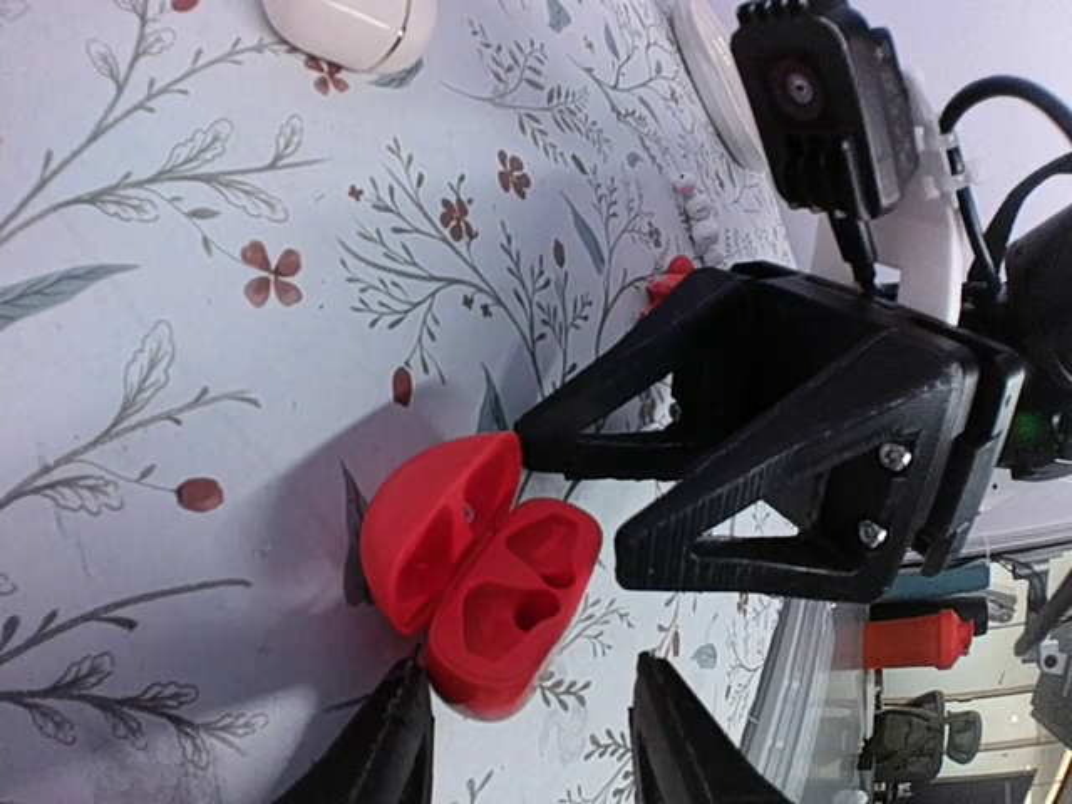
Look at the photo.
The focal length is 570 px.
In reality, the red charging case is 3.9 cm wide.
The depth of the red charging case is 9.5 cm.
